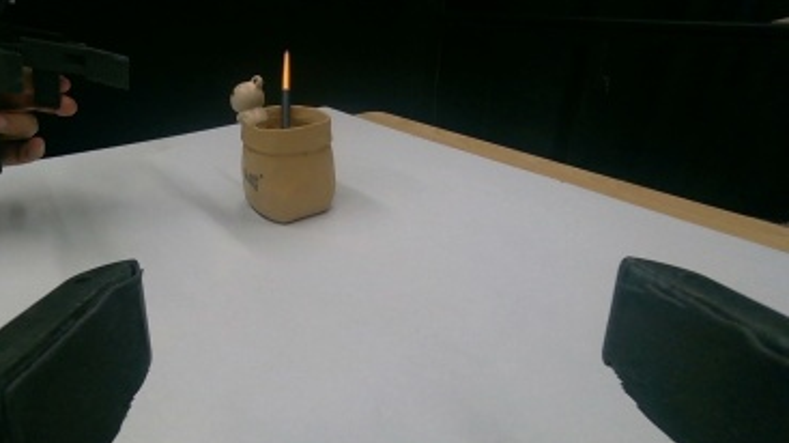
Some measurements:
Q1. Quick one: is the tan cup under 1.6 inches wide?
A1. nope

